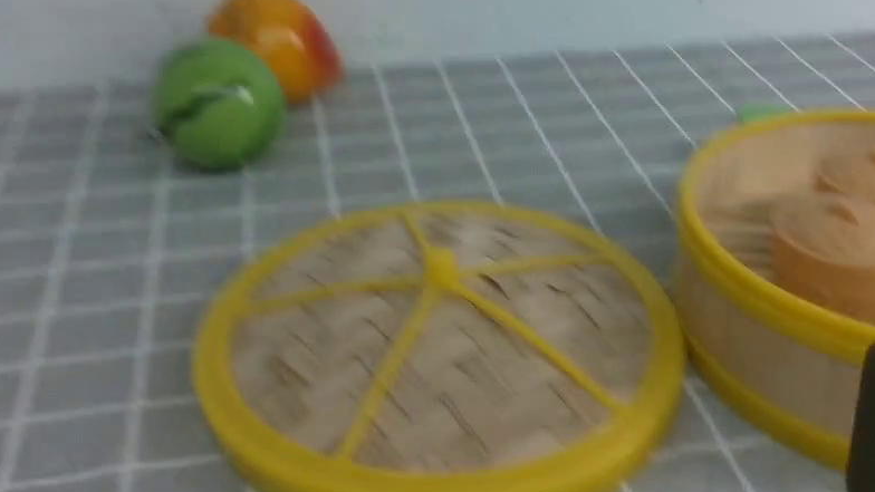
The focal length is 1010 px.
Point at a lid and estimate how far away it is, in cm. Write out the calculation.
Pixel: (438, 353)
Edges: (194, 372), (682, 372)
Size in the image = 682 - 194 = 488 px
True size ~ 20.6 cm
Distance = focal length * true size / size in the image = 1010 * 20.6 / 488 = 42.6 cm
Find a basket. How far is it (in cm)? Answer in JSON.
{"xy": [776, 347], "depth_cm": 40.6}
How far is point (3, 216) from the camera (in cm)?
56.4
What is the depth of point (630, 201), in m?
0.59
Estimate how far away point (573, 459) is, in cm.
38.5
